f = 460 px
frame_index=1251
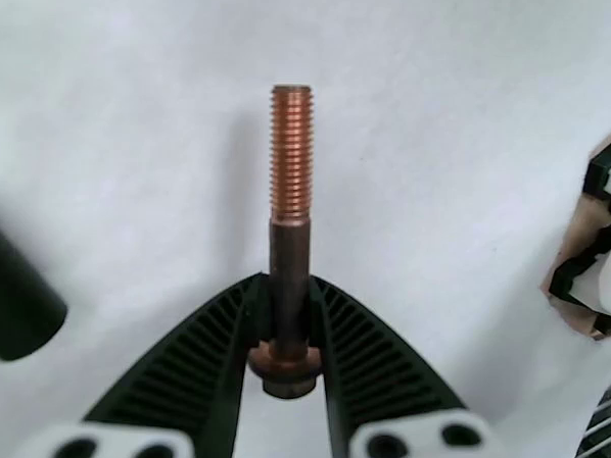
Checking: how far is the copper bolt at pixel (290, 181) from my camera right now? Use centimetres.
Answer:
11.0cm
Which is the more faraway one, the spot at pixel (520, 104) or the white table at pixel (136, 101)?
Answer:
The spot at pixel (520, 104)
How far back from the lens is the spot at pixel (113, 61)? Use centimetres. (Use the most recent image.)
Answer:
10.9cm
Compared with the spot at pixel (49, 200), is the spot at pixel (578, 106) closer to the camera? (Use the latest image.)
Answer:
No
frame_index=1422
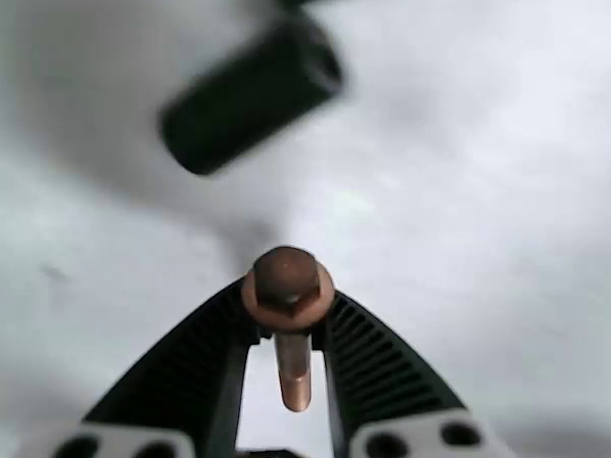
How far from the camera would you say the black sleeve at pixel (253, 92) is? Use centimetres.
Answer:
9.7cm
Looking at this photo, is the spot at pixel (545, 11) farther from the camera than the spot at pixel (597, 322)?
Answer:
No
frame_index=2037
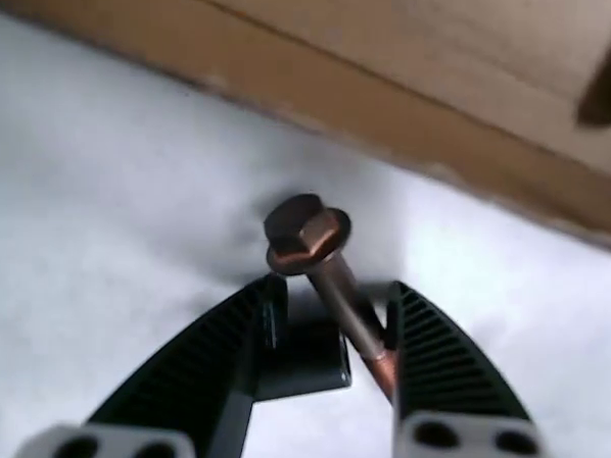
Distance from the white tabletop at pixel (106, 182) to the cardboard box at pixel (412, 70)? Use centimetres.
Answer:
9.1cm
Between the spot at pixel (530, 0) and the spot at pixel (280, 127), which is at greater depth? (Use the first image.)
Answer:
The spot at pixel (530, 0)
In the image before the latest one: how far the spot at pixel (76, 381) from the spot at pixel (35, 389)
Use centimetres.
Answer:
2.3cm
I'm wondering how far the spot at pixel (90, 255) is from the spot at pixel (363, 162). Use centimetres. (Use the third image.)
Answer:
9.0cm
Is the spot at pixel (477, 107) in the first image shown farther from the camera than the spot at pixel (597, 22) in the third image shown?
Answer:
Yes
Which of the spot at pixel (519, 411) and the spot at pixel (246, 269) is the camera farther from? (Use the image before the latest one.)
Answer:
The spot at pixel (519, 411)
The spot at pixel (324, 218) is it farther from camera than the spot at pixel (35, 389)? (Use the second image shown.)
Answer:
No
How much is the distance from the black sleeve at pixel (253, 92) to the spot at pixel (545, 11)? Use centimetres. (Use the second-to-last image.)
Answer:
5.9cm
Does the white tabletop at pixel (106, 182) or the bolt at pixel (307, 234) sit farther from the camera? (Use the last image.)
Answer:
The white tabletop
